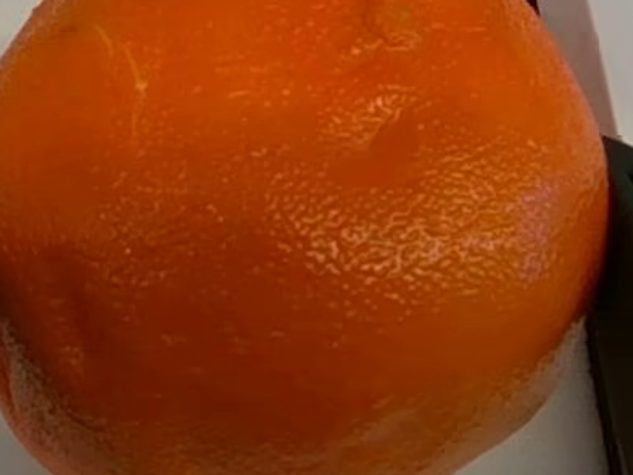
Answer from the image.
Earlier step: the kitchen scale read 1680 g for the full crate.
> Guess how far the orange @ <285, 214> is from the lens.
about 8.9 cm
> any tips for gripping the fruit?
Grip gently around its sides, don't squeeze hard
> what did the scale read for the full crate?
1680 g
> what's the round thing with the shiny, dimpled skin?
An orange or similar citrus fruit
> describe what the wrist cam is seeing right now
A close-up of a round orange citrus fruit fills most of the frame, with its dimpled skin catching the light. The surface behind it is pale, and there's a dark object along the right edge.
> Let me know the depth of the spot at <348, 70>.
about 9.3 cm
